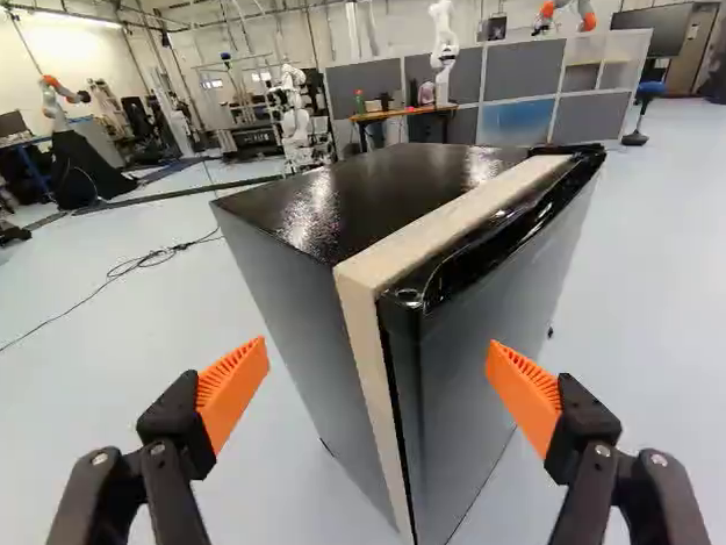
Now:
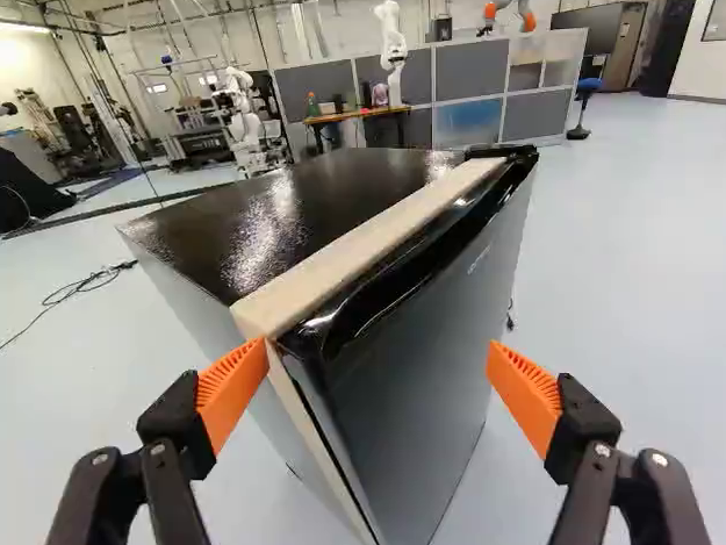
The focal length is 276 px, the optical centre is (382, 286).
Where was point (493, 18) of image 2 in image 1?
[550, 16]
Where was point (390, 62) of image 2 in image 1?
[440, 60]
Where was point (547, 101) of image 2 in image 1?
[603, 104]
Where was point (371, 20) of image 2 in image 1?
[424, 19]
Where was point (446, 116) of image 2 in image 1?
[493, 117]
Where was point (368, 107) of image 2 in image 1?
[414, 105]
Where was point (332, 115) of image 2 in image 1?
[378, 113]
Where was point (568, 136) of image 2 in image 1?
[624, 142]
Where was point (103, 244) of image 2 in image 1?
[161, 226]
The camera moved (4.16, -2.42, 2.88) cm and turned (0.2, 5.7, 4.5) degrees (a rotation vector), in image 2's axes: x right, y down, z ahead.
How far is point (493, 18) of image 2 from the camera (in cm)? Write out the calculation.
Same point in image 1: (550, 16)
Lens distortion: too large to triangulate
Estimated depth ≈ 294.3 cm
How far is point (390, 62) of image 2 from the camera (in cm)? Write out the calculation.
Same point in image 1: (440, 60)
Lens distortion: small
Without the rotation = (440, 60) rotated by (-0.2, -5.7, -4.5) degrees = (394, 62)
Parallax in x = 394 - 390 = 4 px, too small to triangulate
Estimated depth ≈ 232.5 cm
